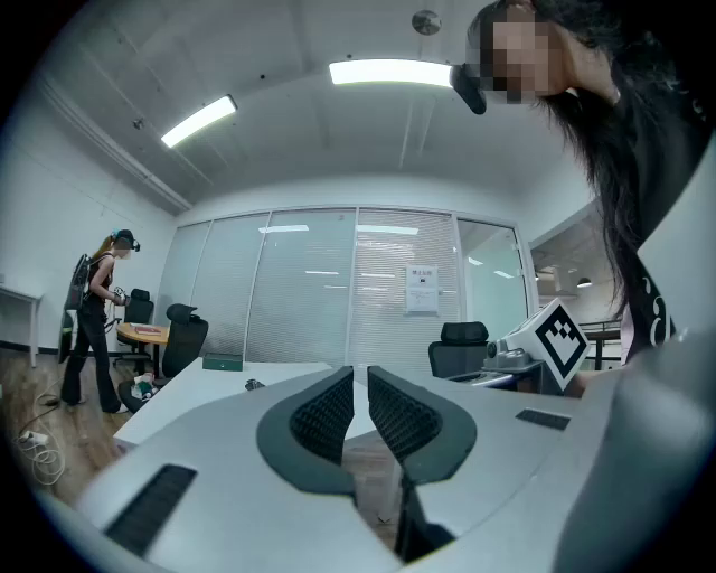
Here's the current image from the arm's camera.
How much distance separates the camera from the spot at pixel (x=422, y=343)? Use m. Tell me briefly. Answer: 1.45 m or so.
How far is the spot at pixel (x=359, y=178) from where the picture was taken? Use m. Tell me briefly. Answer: Looks like 1.90 m.
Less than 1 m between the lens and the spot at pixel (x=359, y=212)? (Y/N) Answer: N.
